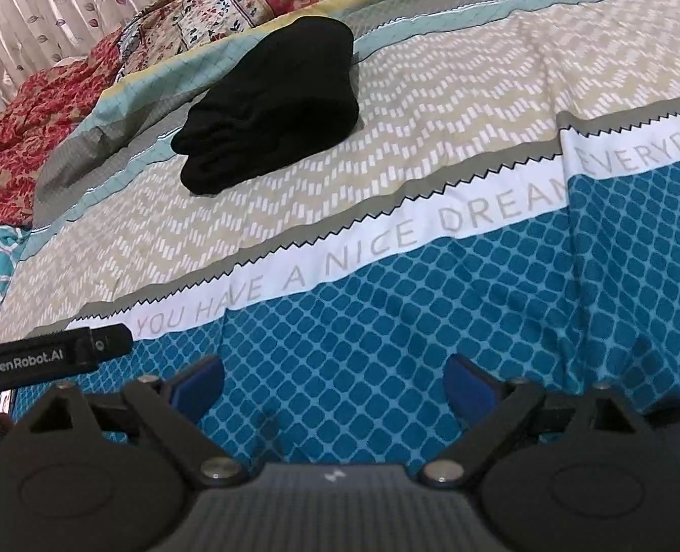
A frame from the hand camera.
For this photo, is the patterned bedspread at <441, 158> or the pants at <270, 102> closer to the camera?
patterned bedspread
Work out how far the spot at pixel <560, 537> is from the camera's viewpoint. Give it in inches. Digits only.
1.4
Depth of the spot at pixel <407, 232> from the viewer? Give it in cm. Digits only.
21.7
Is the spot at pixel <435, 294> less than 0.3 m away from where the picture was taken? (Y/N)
Y
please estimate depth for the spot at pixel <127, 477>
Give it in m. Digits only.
0.048
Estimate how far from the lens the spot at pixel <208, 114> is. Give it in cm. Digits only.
37.0
